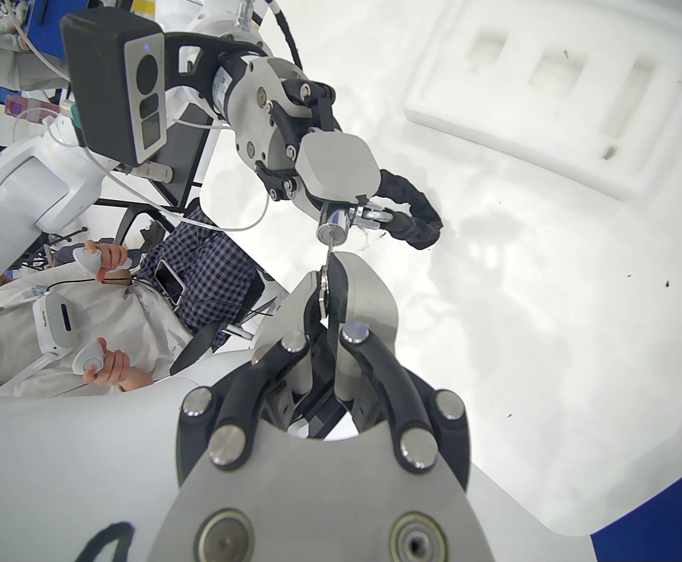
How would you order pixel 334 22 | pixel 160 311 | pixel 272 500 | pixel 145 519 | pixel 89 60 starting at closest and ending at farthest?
pixel 272 500 → pixel 89 60 → pixel 145 519 → pixel 334 22 → pixel 160 311

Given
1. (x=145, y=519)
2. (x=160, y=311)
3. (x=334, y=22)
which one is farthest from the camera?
(x=160, y=311)

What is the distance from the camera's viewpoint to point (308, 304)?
104mm

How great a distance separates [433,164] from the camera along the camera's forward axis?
0.38 meters

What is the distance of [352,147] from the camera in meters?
0.15

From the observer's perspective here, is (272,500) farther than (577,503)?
No

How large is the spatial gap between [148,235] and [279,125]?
1.60 metres

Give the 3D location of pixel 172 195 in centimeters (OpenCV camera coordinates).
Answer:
(-70.3, -33.6, 112.1)

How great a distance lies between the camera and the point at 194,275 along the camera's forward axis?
75.4 cm

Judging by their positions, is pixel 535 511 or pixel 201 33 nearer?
pixel 201 33

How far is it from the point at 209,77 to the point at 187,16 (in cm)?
6.6

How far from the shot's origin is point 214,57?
0.18 metres

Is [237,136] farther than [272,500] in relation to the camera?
Yes

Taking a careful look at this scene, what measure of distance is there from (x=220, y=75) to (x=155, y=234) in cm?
153.8

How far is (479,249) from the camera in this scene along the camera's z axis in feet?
1.18

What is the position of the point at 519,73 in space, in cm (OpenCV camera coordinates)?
(23.7, -24.6, 28.9)

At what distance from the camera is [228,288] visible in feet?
2.42

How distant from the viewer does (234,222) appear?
0.61 metres

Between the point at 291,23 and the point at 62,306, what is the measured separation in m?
0.85

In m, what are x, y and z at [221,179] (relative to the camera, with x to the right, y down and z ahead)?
(-0.267, -0.224, 0.620)

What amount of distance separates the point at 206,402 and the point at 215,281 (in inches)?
28.17

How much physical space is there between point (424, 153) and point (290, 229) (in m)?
0.28

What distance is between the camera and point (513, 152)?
30.9 cm
